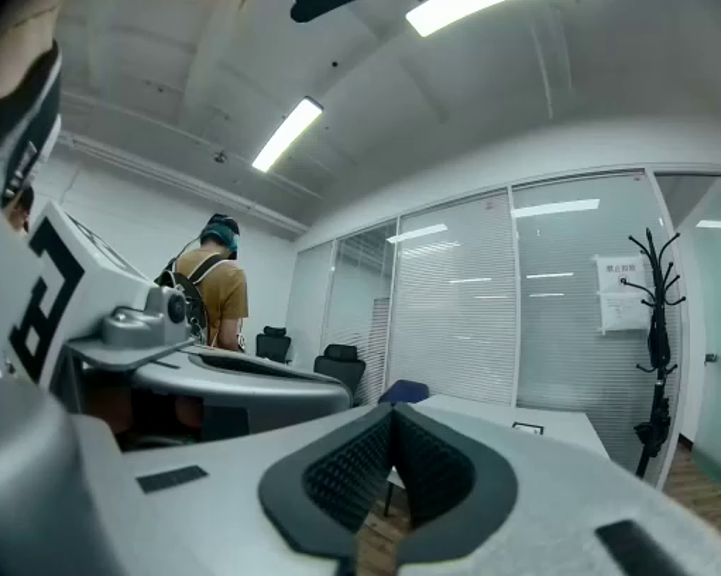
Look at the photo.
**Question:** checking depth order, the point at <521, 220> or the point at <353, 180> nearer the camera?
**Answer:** The point at <521, 220>.

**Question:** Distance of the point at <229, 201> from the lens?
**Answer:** 2.84 m.

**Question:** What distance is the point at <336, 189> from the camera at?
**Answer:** 3.38 m.

